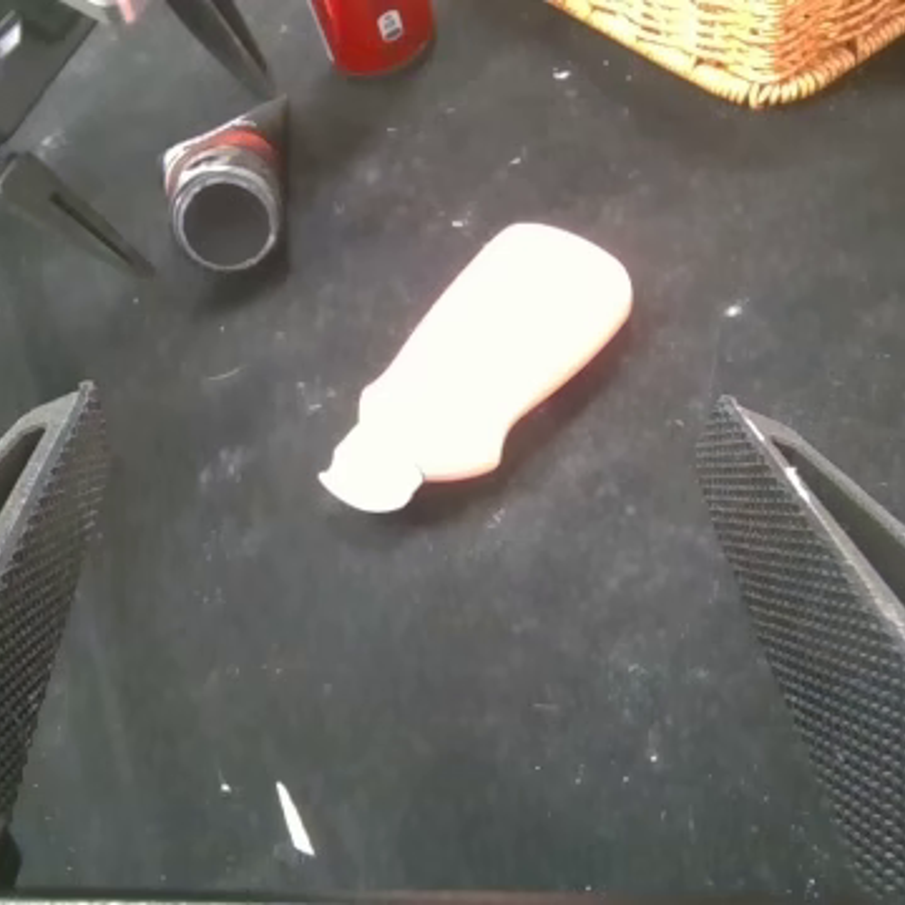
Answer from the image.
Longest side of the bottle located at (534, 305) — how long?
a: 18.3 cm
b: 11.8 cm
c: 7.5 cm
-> b
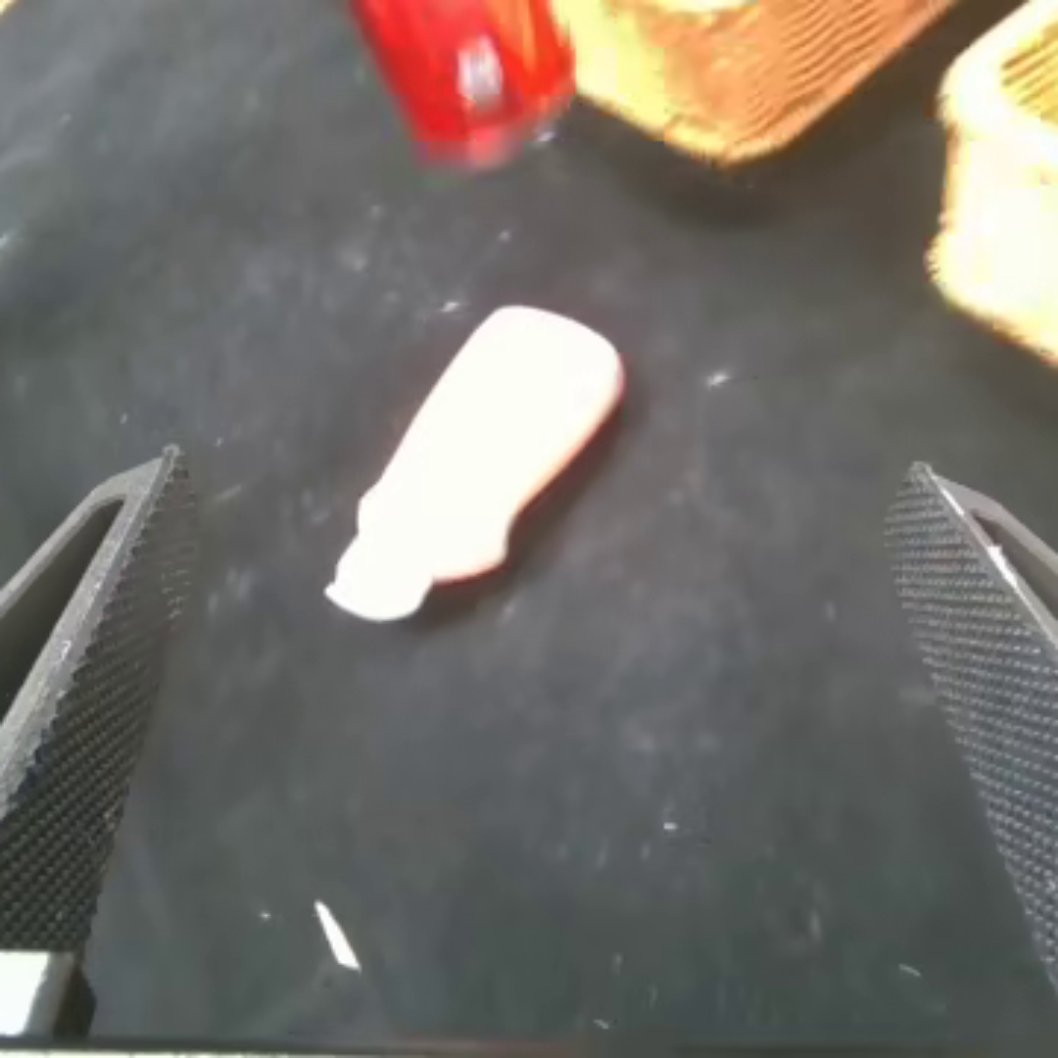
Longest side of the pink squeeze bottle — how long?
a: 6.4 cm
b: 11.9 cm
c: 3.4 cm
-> b
